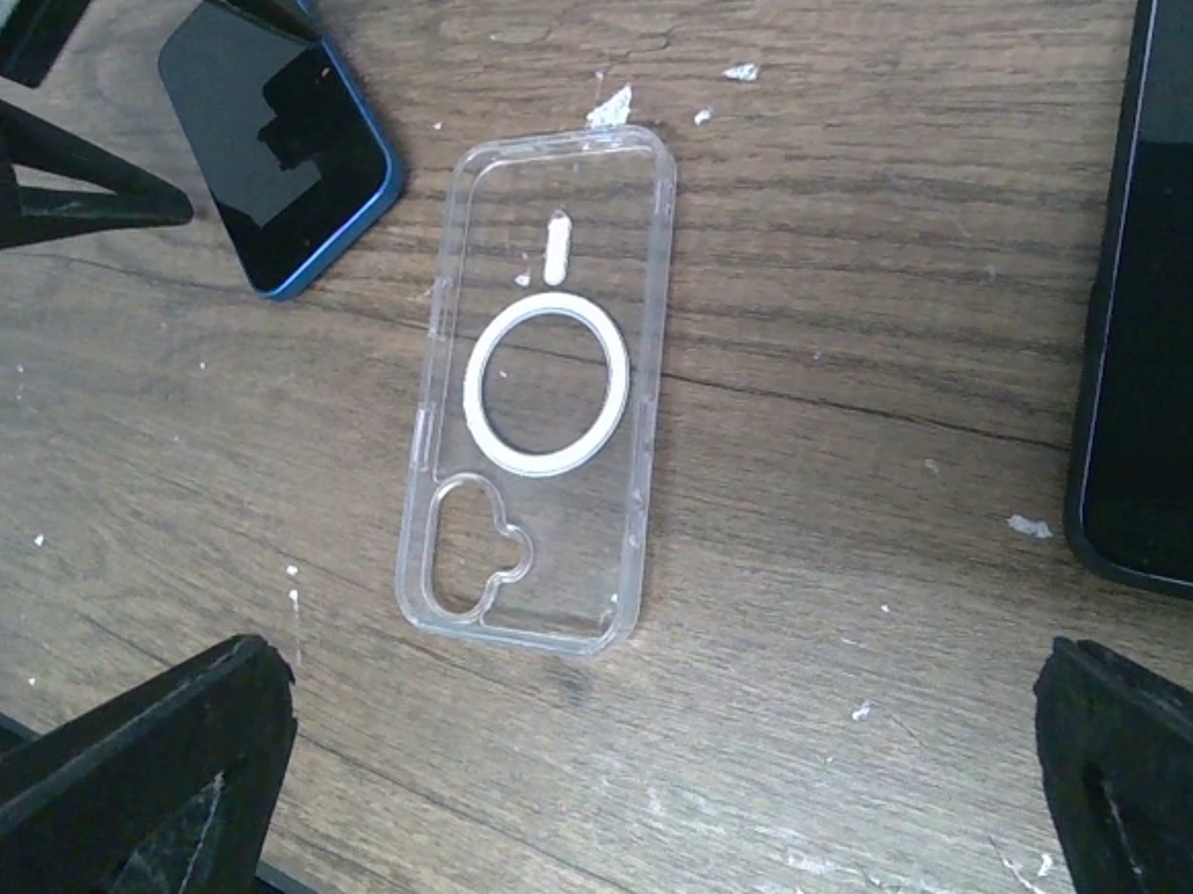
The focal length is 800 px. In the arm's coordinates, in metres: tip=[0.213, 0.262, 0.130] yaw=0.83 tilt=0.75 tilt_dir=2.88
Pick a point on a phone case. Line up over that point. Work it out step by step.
Phone case: at (1107, 273)
Where the gripper would land: (845, 629)
Error right in the image ≈ 0.064 m
Error up in the image ≈ 0.079 m
Image right, in the arm's axes = (cos(yaw), sin(yaw)) = (cos(0.83), sin(0.83)) = (0.675, 0.738)
Image up, in the arm's axes = (-sin(yaw), cos(yaw)) = (-0.738, 0.675)
Move = error right × image right + error up × image up = 0.064 × (0.675, 0.738) + 0.079 × (-0.738, 0.675) = (-0.015, 0.101) m
Target = tip + move = (0.213, 0.262) + (-0.015, 0.101) = (0.198, 0.363) m
Length of the move = √((-0.015)² + 0.101²) = 0.102 m
Lined up before moving (within 0.02 m)? 0.102 ≥ 0.02, so no
